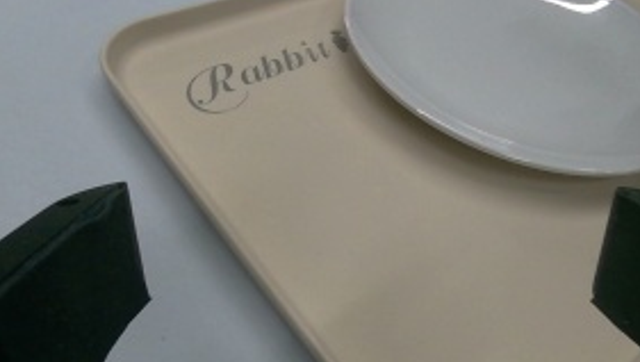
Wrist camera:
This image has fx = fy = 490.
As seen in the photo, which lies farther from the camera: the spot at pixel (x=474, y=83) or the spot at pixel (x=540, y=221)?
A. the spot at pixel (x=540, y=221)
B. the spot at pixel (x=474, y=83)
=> B
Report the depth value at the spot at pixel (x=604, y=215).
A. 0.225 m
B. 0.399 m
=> A
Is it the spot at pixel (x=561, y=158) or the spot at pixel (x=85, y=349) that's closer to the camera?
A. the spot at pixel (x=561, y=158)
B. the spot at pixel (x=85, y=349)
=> B
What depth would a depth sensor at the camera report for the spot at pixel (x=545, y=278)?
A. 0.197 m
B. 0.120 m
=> A
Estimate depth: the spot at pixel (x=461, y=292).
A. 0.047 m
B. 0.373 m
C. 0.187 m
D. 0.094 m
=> C
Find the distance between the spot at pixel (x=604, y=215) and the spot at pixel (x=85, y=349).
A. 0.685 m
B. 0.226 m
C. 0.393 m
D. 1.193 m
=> B
